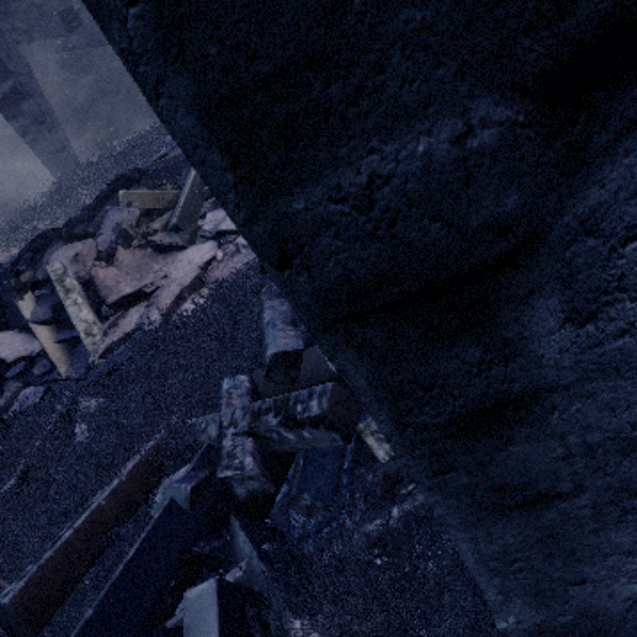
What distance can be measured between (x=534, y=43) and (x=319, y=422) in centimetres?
188

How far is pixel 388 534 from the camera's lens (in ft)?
7.07

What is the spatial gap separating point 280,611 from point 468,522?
41.1 inches

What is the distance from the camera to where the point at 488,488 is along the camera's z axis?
49.4 inches

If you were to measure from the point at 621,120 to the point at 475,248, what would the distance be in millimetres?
266

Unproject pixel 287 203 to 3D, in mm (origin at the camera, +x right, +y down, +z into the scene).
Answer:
(-47, -162, 817)

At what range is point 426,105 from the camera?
2.46ft

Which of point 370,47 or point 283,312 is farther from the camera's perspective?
point 283,312

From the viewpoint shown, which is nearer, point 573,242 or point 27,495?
point 573,242

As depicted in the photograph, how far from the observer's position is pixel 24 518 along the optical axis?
3.25 m

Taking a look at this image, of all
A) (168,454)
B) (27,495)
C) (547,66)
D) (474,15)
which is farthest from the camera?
(27,495)

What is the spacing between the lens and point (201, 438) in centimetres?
313

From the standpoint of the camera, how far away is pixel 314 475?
261 cm

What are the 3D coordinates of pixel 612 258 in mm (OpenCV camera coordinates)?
(443, -88, 894)

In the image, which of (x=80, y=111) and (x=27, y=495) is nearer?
(x=27, y=495)

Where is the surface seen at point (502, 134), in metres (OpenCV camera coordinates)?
(0.23, -0.23, 0.75)

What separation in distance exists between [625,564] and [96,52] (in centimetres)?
1312

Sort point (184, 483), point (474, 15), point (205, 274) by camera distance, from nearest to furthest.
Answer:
point (474, 15)
point (184, 483)
point (205, 274)

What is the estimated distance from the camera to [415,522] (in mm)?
2254

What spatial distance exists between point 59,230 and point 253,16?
685cm

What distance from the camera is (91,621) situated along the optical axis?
209 cm

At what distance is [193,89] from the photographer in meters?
0.74

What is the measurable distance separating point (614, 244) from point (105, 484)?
9.27 ft
